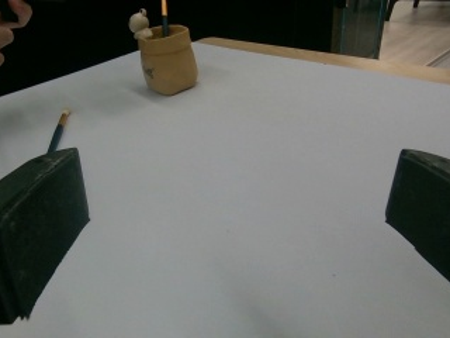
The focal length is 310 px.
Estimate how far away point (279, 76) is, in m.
0.43
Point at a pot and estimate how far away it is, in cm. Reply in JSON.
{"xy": [168, 59], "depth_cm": 39.7}
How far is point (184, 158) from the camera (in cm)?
29.6
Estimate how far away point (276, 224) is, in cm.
21.1
